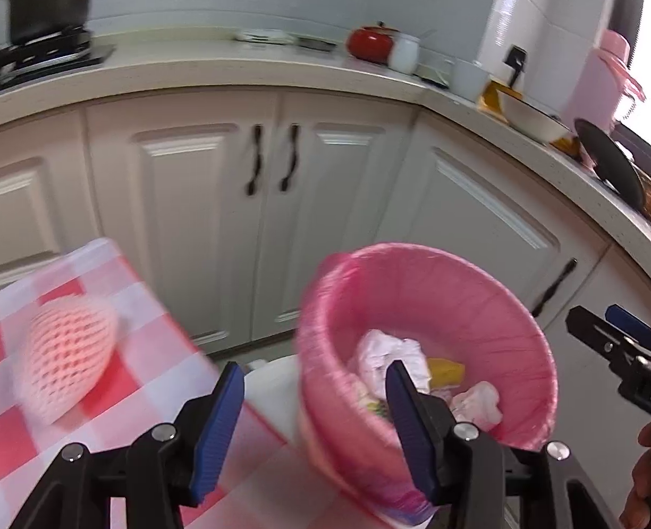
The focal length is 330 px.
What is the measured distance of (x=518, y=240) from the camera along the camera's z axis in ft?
1.607

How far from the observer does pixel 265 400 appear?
386mm

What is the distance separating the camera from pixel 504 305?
1.050 feet

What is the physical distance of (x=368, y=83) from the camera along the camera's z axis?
1.599 ft

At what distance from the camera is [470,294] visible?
0.348 meters

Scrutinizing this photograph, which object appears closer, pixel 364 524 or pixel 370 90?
pixel 364 524

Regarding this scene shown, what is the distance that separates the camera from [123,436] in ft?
0.622

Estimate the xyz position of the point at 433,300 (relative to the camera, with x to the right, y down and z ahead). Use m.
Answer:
(0.129, 0.041, 0.372)

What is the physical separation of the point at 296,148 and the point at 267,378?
37.9 centimetres

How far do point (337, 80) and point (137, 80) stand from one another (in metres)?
0.295

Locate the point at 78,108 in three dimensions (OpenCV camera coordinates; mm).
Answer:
(-318, -213, 301)

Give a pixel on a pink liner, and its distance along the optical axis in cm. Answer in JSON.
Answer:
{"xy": [503, 322], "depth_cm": 32.1}

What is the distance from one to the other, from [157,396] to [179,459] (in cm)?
19.5

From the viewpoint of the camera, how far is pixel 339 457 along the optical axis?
21.4 cm

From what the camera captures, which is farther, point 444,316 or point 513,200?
point 513,200

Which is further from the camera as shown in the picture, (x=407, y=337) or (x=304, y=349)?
(x=407, y=337)

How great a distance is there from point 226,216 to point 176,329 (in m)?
0.325

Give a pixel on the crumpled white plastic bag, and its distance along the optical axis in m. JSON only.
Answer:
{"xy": [389, 351], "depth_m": 0.329}

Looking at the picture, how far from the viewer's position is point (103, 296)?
283 mm

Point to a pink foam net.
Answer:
[65,357]
